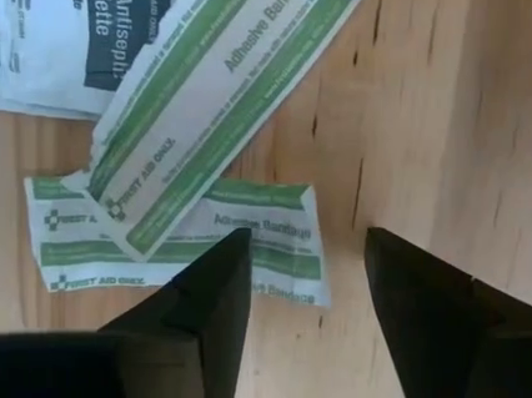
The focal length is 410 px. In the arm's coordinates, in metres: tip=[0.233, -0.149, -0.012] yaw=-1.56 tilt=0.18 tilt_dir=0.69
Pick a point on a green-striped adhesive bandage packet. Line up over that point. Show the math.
Green-striped adhesive bandage packet: at (181, 248)
Spot straight below the gripper: (314, 240)
Offset right in the picture ≈ -0.037 m
Offset up in the picture ≈ -0.004 m
Picture right, in the arm's axes = (cos(yaw), sin(yaw)) = (cos(-1.56), sin(-1.56)) = (0.011, -1.000)
Picture up, in the arm's axes = (-sin(yaw), cos(yaw)) = (1.000, 0.011)
Move = offset right × picture right + offset up × picture up = -0.037 × (0.011, -1.000) + (-0.004) × (1.000, 0.011) = (-0.004, 0.037) m
New position = tip + move = (0.233, -0.149) + (-0.004, 0.037) = (0.229, -0.112) m
Length of the move = √((-0.004)² + 0.037²) = 0.037 m
Lined up already (within 0.02 m)? 0.037 ≥ 0.02, so no
